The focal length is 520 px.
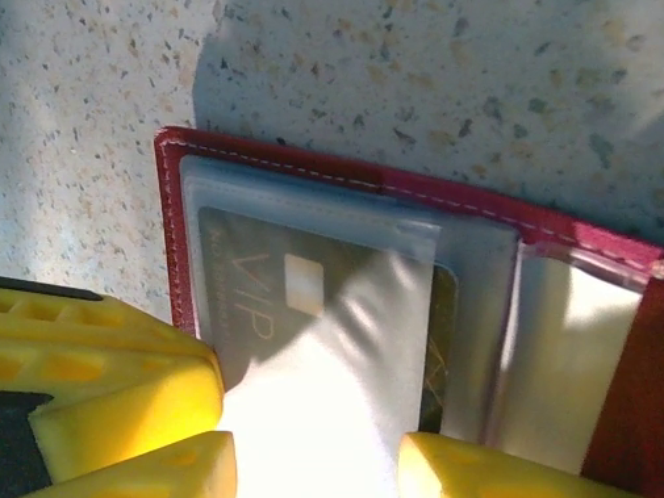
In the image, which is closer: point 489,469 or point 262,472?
point 489,469

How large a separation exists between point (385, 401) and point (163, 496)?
4.7cm

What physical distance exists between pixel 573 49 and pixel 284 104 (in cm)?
5.1

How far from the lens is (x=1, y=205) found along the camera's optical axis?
0.222 m

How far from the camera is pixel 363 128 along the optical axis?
88 millimetres

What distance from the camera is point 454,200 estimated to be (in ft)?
0.261

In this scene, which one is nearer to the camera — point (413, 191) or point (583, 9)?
point (583, 9)

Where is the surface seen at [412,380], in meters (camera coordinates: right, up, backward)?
(0.015, -0.024, -0.094)

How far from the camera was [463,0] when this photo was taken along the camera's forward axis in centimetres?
7.1

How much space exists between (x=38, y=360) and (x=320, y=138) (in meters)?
0.065

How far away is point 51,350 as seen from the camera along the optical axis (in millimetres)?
95

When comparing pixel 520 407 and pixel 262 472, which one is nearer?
pixel 520 407

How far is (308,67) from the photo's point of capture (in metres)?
0.091

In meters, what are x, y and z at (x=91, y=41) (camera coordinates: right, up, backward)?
(-0.063, 0.054, -0.133)

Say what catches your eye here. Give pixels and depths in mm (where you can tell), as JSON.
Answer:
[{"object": "speckled table", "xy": [483, 50], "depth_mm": 72}, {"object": "glaring clear sleeve", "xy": [312, 405]}, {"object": "dark VIP card", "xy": [272, 293], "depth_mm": 112}, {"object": "open red card holder", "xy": [660, 392], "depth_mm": 66}]

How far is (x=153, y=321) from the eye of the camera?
0.391 ft

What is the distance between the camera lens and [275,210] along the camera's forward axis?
0.103 metres

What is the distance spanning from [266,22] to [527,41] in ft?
0.157
